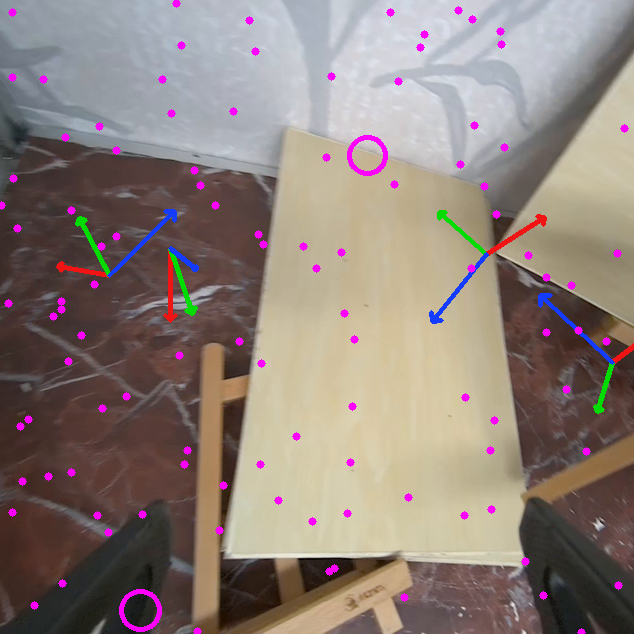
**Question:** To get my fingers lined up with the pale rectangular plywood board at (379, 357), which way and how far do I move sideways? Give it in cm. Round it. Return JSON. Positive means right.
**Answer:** {"right_cm": 4}

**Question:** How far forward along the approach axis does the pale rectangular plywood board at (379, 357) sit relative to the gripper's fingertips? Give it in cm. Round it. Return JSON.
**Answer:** {"result_cm": 26}

